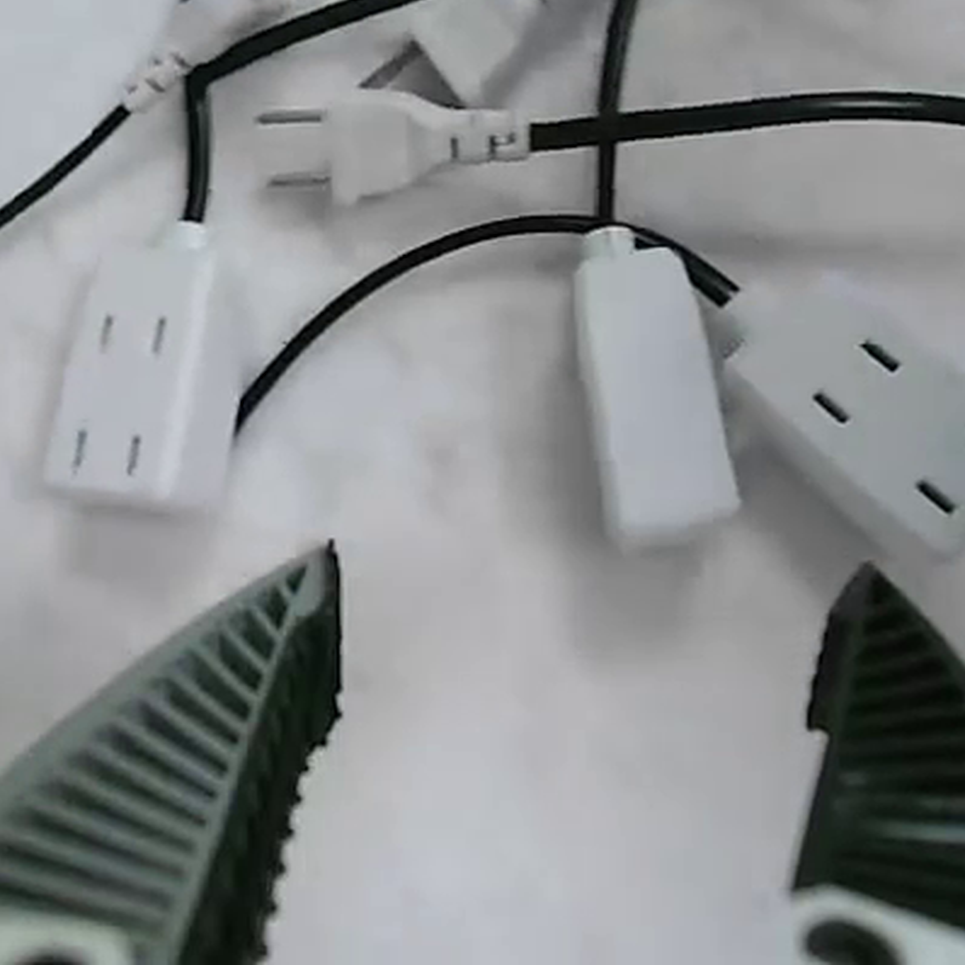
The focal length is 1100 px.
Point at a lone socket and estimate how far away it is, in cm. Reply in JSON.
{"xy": [134, 369], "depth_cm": 18.8}
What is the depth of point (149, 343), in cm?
18.8
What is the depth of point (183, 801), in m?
0.091
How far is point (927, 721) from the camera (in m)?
0.098
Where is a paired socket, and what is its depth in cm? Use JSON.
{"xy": [655, 386], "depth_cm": 17.6}
